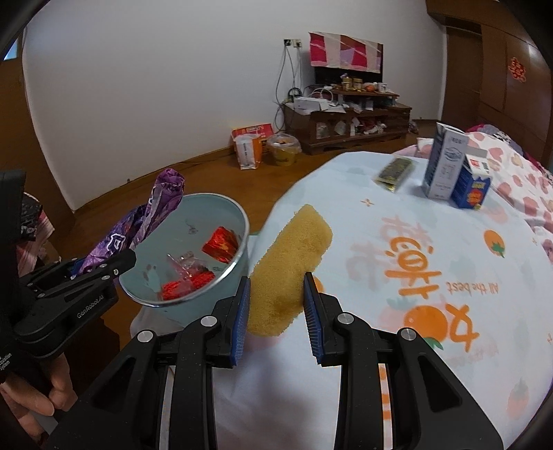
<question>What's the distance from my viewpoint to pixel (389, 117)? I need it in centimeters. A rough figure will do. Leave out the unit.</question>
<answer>185</answer>
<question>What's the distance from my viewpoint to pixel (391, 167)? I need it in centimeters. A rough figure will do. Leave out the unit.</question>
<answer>35</answer>
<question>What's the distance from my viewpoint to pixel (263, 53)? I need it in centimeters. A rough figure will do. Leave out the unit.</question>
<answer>143</answer>
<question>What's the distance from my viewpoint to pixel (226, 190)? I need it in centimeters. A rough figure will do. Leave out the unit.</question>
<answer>149</answer>
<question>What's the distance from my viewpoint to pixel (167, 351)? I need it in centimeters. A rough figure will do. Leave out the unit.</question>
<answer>6</answer>
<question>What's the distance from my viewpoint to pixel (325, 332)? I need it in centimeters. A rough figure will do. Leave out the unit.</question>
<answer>7</answer>
